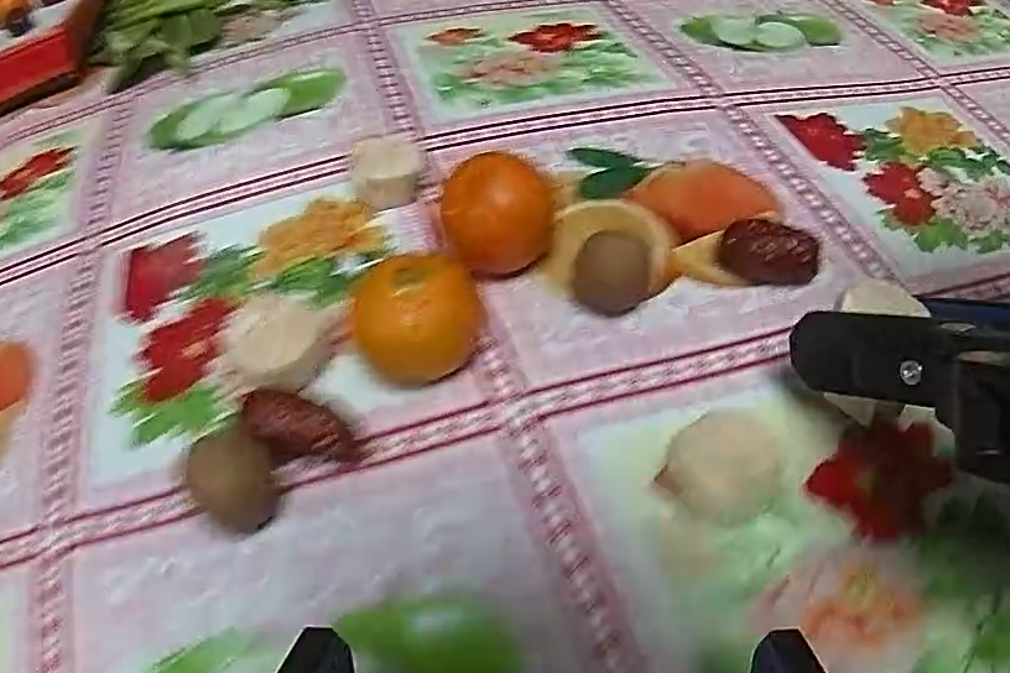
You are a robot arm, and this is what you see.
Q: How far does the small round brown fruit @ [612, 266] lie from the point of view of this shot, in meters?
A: That's 0.185 meters.
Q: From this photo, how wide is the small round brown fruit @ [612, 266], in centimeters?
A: I'd estimate 2.0 centimeters.
